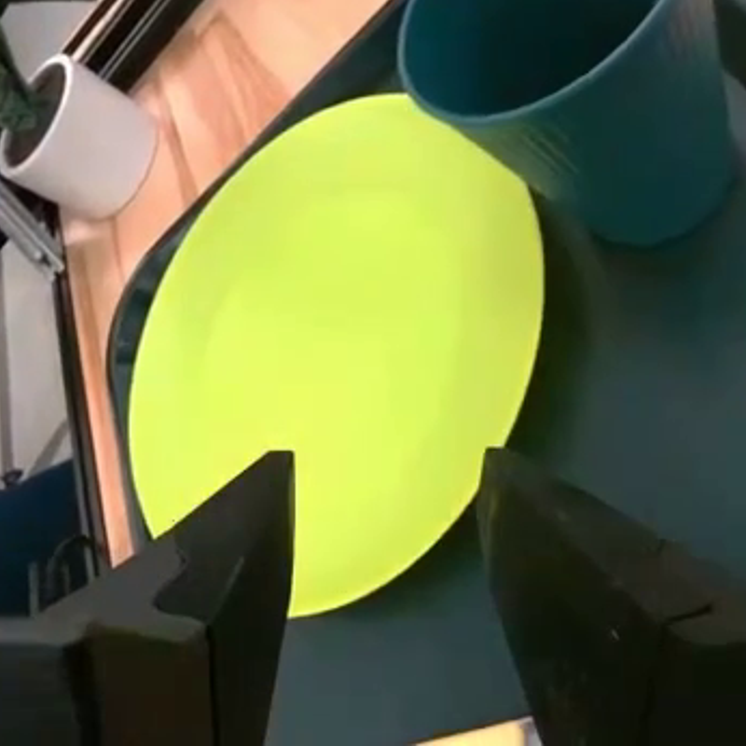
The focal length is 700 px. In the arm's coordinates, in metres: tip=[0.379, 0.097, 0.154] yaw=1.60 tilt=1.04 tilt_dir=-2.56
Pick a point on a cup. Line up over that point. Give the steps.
Cup: pixel (559, 59)
Going straight down, the gripper lands at: (692, 590)
Error right in the image ≈ 0.012 m (measured in the arm's xy plane; from this camera angle, the point appears left of the landing spot)
Error up in the image ≈ 0.171 m
Image right, in the arm's axes = (cos(yaw), sin(yaw)) = (cos(1.60), sin(1.60)) = (-0.029, 1.000)
Image up, in the arm's axes = (-sin(yaw), cos(yaw)) = (-1.000, -0.029)
Move = error right × image right + error up × image up = 0.012 × (-0.029, 1.000) + 0.171 × (-1.000, -0.029) = (-0.171, 0.007) m
New position = tip + move = (0.379, 0.097) + (-0.171, 0.007) = (0.208, 0.104) m
Distance to move = √((-0.171)² + 0.007²) = 0.171 m
Lined up already (within 0.02 m)? 0.171 ≥ 0.02, so no
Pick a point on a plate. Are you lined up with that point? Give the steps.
Plate: pixel (339, 339)
Going straight down, the gripper lands at: (692, 590)
Error right in the image ≈ -0.126 m
Error up in the image ≈ 0.128 m
Image right, in the arm's axes = (cos(yaw), sin(yaw)) = (cos(1.60), sin(1.60)) = (-0.029, 1.000)
Image up, in the arm's axes = (-sin(yaw), cos(yaw)) = (-1.000, -0.029)
Move = error right × image right + error up × image up = -0.126 × (-0.029, 1.000) + 0.128 × (-1.000, -0.029) = (-0.124, -0.130) m
New position = tip + move = (0.379, 0.097) + (-0.124, -0.130) = (0.255, -0.033) m
Distance to move = √((-0.124)² + (-0.130)²) = 0.180 m
Lined up (within 0.02 m)? 0.180 ≥ 0.02, so no
